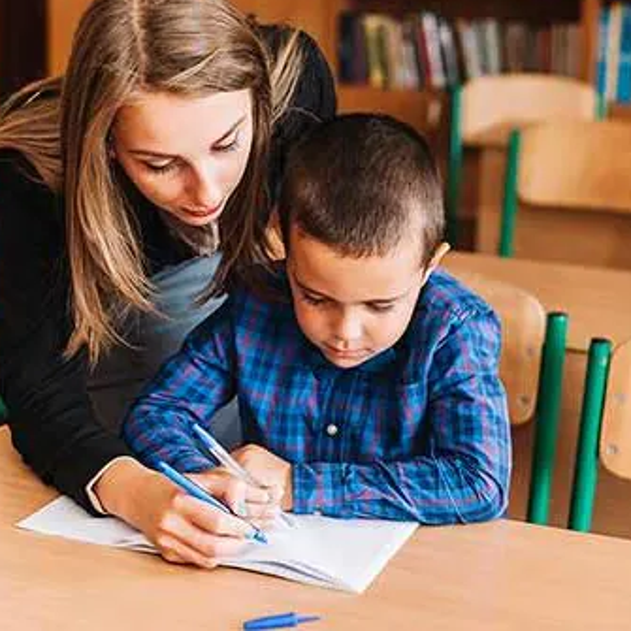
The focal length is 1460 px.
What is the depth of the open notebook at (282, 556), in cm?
142.8
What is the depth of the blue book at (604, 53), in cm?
449.6
